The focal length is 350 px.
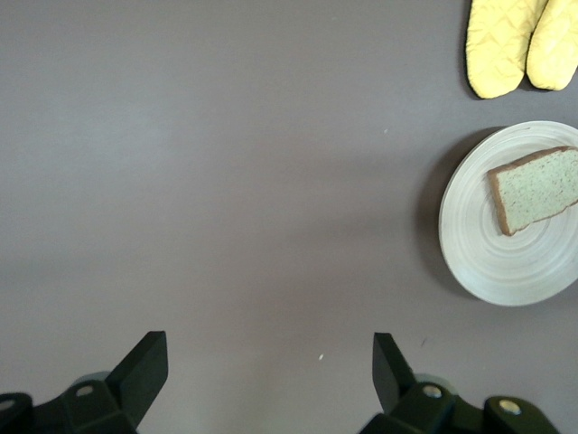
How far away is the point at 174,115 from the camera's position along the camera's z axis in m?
0.505

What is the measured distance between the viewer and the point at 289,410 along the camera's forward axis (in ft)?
2.045

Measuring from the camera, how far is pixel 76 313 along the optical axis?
0.546 metres

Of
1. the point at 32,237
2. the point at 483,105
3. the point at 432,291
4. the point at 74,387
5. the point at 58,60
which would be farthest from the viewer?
the point at 432,291

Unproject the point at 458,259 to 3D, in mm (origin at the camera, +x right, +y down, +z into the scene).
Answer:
(271, 62, 568)

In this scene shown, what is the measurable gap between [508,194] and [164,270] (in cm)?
55.5

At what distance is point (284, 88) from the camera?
0.515m

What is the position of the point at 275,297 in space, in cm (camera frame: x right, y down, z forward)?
(-2.8, 12.5, 57.7)

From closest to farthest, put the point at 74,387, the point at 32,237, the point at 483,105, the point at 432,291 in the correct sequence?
the point at 74,387 → the point at 32,237 → the point at 483,105 → the point at 432,291

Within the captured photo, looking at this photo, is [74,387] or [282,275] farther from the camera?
[282,275]

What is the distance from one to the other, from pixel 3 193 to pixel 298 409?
584 millimetres

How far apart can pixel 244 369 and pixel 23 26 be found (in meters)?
0.596

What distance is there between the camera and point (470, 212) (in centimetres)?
56.5

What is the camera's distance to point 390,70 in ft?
1.728

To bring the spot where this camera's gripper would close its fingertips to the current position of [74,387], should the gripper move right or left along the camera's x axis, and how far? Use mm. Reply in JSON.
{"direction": "left", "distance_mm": 56}

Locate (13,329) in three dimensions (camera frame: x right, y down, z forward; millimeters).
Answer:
(-433, 169, 541)

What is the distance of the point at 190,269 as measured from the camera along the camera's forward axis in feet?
1.811

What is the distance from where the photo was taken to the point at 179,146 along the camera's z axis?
1.685 ft

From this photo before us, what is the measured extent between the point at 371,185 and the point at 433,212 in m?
0.118

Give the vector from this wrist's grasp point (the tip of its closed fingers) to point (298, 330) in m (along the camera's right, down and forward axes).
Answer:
(0.022, 0.124, 0.430)

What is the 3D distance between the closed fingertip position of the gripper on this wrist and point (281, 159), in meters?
0.401

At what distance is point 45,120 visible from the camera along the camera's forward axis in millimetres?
488

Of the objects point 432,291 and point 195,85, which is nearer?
point 195,85

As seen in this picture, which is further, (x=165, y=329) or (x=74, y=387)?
(x=165, y=329)

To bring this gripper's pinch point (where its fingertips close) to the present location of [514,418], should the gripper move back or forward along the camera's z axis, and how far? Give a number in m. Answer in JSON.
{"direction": "back", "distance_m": 0.074}

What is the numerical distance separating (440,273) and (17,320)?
68.9 cm

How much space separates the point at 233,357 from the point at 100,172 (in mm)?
362
